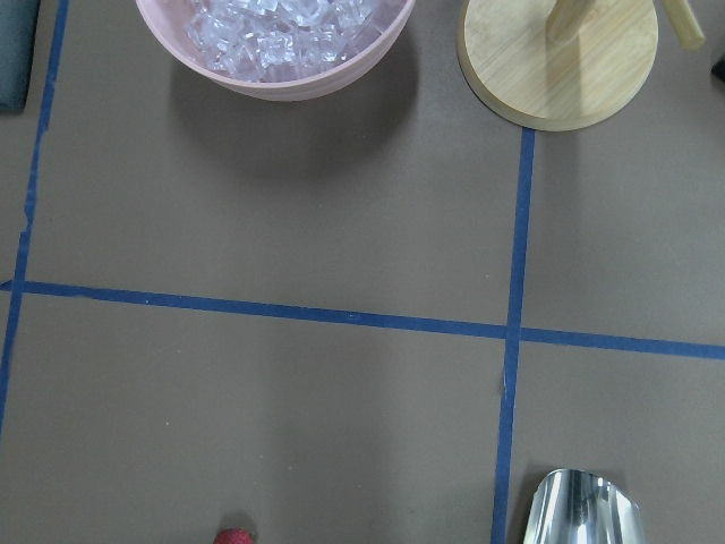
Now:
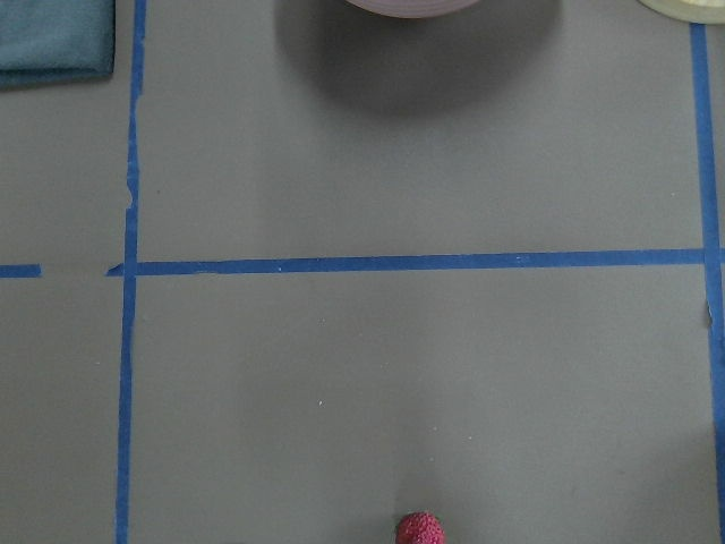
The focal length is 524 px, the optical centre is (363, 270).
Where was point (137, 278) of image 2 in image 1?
[23, 294]
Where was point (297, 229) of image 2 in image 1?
[166, 268]
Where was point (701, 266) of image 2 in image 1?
[503, 341]
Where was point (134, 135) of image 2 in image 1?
[36, 166]
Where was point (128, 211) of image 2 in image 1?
[22, 234]
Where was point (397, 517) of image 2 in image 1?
[218, 531]
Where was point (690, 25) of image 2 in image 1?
[523, 129]
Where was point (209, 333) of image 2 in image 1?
[78, 351]
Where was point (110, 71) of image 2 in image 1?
[21, 107]
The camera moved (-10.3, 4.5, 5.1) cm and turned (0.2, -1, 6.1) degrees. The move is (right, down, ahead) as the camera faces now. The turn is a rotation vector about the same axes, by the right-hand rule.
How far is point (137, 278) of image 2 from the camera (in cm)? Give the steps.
Same point in image 1: (23, 294)
Lens distortion: small
Corrected for the turn = (23, 294) rotated by (-0.2, 1, -6.1) degrees = (40, 331)
Disparity in x = 40 - 137 = -97 px
Pixels from centre = 40 - 363 = -323 px
Depth = (focal length · move right - pixels from centre · move ahead) / disparity = (524 · (-10.3) - (-323) · 5.1) / (-97) = (-5397.2 - (-1647.3)) / (-97) = -3749.9 / (-97) = 38.7 cm
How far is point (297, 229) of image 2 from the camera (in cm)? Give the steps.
Same point in image 1: (166, 268)
Lens distortion: small
Corrected for the turn = (166, 268) rotated by (-0.2, 1, -6.1) degrees = (177, 290)
Disparity in x = 177 - 297 = -120 px
Pixels from centre = 177 - 363 = -186 px
Depth = (focal length · move right - pixels from centre · move ahead) / disparity = (524 · (-10.3) - (-186) · 5.1) / (-120) = (-5397.2 - (-948.6)) / (-120) = -4448.6 / (-120) = 37.1 cm
